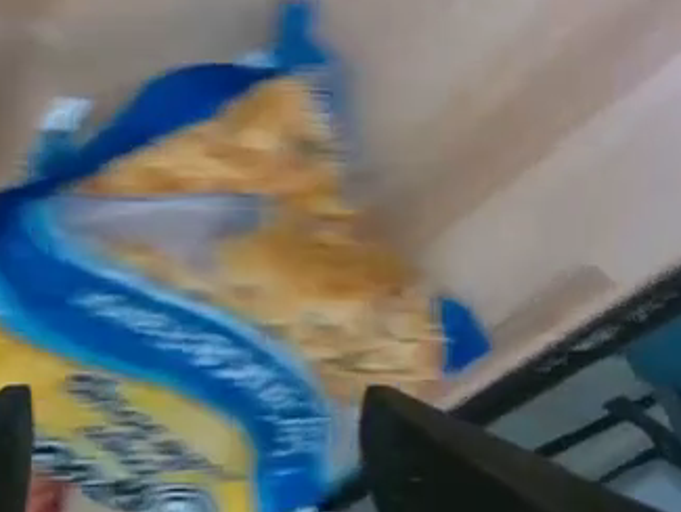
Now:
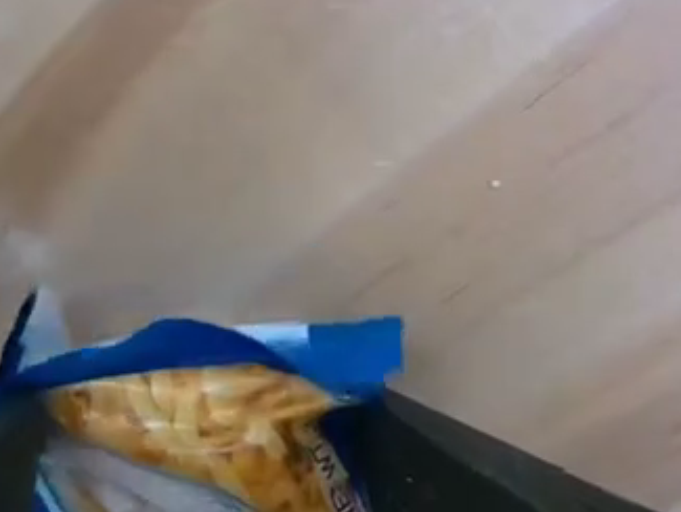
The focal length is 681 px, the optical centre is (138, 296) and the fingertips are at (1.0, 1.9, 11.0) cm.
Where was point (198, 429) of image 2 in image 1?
[208, 154]
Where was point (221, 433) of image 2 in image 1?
[229, 153]
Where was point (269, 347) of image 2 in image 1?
[254, 67]
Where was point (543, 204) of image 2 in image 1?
out of view
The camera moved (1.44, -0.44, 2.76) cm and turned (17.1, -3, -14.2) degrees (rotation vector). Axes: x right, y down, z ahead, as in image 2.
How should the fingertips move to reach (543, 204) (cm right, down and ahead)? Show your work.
Same point in image 1: out of view, so can't triangulate
Depth by eye ≈ 9.7 cm
Right of the camera = (x − centre x) × depth / focal length = (543 − 138) × 9.7 / 681 = 5.8 cm
Down from the camera = (y − centre y) × depth / focal length = (204 − 296) × 9.7 / 681 = -1.3 cm
Offset = (right, down, depth) − fingertips = (5.8, -1.3, 9.7) − (1.0, 1.9, 11.0) = (4.8, -3.2, -1.3) cm
Would the fingertips close on that exact spot? no
